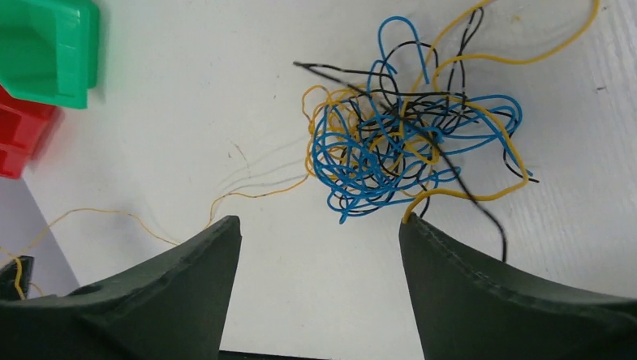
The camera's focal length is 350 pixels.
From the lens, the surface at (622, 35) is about 6 in away.
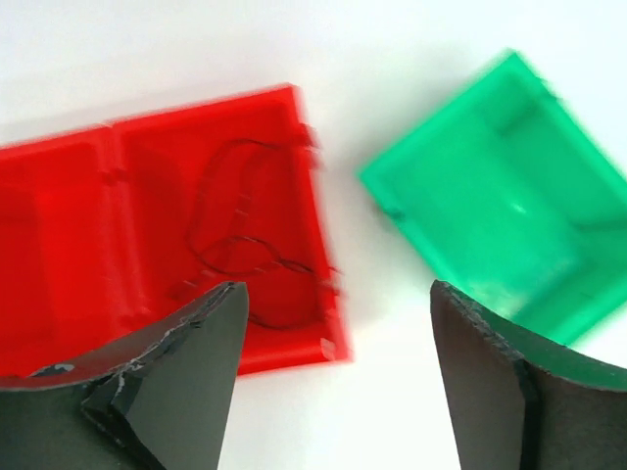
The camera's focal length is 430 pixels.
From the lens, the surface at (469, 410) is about 4 in away.
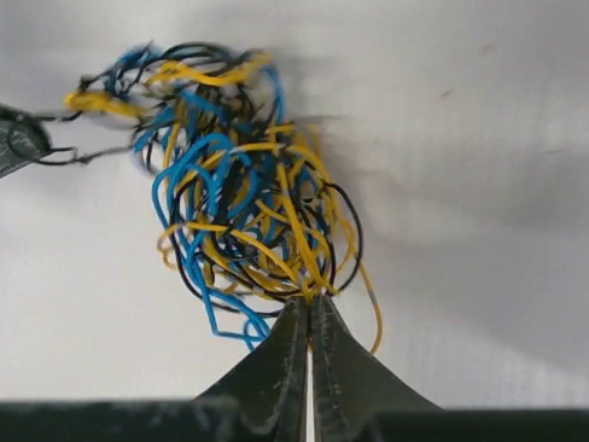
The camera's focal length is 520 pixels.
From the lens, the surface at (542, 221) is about 6 in away.
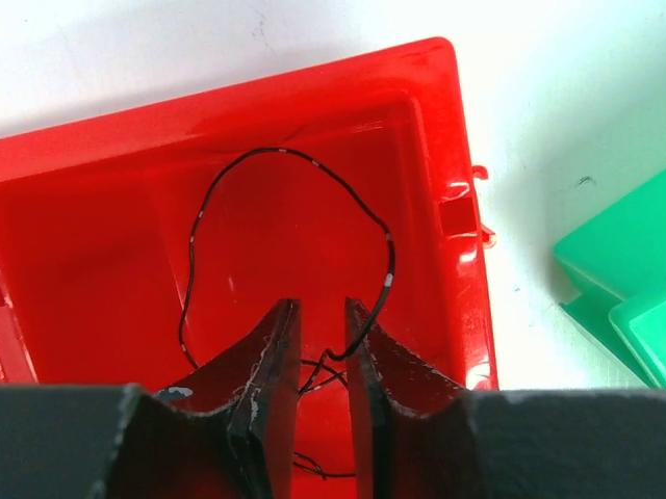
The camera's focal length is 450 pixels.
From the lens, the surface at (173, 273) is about 7 in away.
